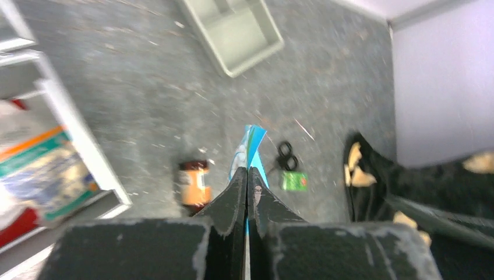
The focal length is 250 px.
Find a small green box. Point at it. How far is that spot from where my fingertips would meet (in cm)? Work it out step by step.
Where the fingertips would meet: at (247, 172), depth ≈ 14.9 cm
Small green box: at (293, 179), depth ≈ 48.9 cm
Forward = object depth - fingertip depth = 48.9 - 14.9 = 34.0 cm
Right of the fingertips ≈ 8.5 cm
Down from the fingertips ≈ 5.6 cm
Straight-line distance = sqrt(forward^2 + right^2 + down^2) = sqrt(34.0^2 + 8.5^2 + 5.6^2) = 35.5 cm
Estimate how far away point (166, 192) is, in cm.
37.9
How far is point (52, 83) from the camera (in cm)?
21.8
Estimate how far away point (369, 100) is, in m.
0.666
